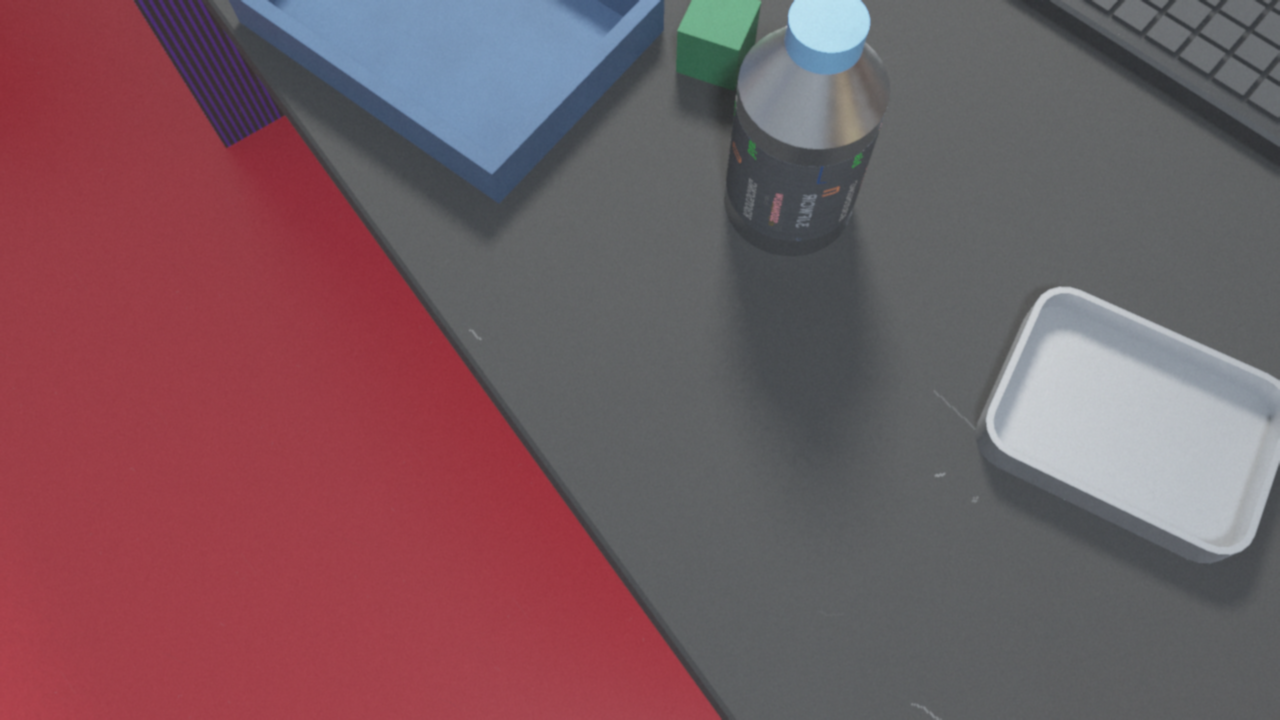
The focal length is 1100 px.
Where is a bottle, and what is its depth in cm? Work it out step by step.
Location: (804, 128)
Edges: (733, 117), (877, 135)
Span in pixels = √((877 − 733)² + (135 − 117)²) = 145 px
Physical span ≈ 5.8 cm
Distance from the camera = focal length × physical span ÷ span in pixels = 1100 × 5.8 ÷ 145 = 44.0 cm
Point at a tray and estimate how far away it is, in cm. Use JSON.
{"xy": [1135, 425], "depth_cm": 47.9}
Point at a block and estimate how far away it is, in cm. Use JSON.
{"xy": [716, 39], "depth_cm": 52.5}
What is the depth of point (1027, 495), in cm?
47.0
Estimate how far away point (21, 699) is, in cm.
130.0
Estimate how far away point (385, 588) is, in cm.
134.8
